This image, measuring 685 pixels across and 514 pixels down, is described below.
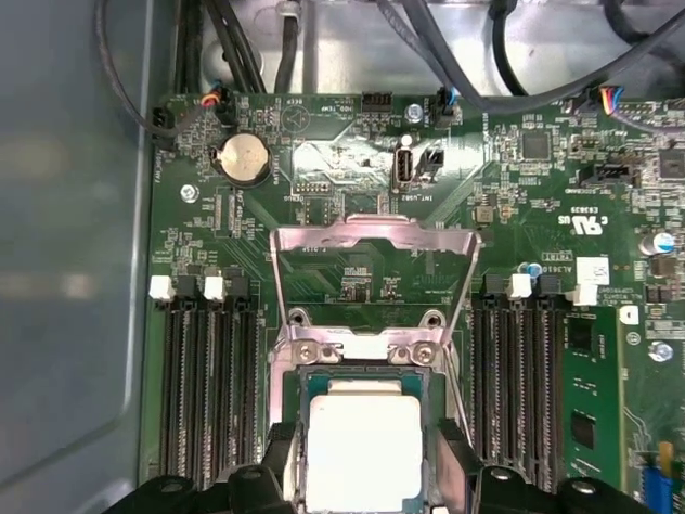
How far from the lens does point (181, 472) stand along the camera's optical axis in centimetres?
16.8

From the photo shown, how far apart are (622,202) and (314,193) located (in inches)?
5.09

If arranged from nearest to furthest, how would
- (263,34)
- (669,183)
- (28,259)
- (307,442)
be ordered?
1. (28,259)
2. (307,442)
3. (669,183)
4. (263,34)

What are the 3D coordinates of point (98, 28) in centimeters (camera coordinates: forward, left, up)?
(14.3, 8.2, 7.6)

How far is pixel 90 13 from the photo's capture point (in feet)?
0.461

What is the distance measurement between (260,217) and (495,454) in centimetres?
13.4

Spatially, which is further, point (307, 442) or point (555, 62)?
point (555, 62)

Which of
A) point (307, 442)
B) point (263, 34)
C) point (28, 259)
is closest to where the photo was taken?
point (28, 259)

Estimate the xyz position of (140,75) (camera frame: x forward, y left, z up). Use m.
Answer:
(0.174, 0.082, 0.074)

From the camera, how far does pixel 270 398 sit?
0.171 meters

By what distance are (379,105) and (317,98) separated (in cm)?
2.7

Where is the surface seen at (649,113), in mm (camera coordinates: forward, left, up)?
(183, -132, 62)

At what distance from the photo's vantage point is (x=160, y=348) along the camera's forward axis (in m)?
0.173

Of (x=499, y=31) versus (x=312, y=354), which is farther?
(x=499, y=31)

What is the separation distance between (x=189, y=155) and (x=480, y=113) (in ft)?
0.412

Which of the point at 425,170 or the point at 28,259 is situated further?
the point at 425,170

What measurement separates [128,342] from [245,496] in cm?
10.0

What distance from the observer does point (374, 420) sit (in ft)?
0.534

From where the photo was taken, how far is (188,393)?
0.171 meters

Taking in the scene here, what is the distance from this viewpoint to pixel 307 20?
20.4 centimetres

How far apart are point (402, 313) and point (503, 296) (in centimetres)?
4.0

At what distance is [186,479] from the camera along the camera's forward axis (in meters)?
0.101

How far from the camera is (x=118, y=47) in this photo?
0.518ft
